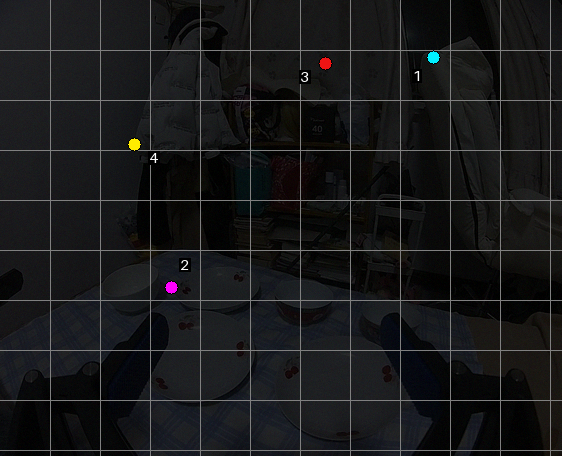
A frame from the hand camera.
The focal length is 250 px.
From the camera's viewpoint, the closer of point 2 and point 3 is point 2.
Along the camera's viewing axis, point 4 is 126 centimeters out.
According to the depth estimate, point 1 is 58 centimeters from the camera.
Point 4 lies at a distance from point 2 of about 114 centimeters.
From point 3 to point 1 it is 68 centimeters.
